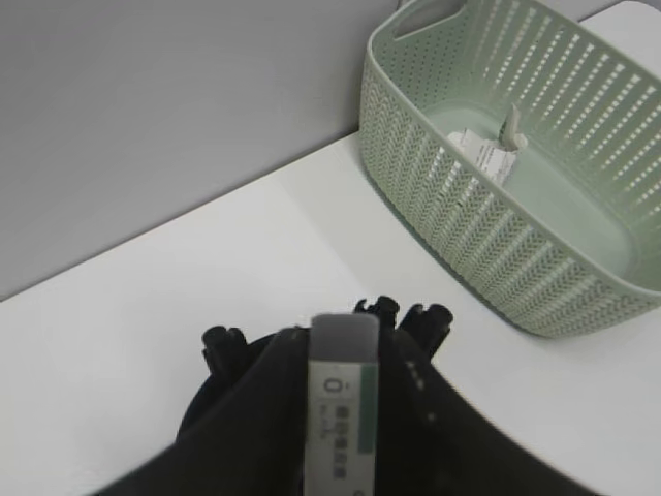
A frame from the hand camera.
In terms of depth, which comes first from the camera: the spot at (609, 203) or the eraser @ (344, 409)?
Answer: The eraser @ (344, 409)
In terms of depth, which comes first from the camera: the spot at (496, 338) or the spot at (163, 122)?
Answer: The spot at (163, 122)
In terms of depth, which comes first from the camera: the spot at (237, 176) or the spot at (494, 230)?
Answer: The spot at (494, 230)
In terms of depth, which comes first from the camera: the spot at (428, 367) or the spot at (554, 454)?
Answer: The spot at (428, 367)
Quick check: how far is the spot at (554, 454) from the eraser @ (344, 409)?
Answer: Roughly 20.8 cm
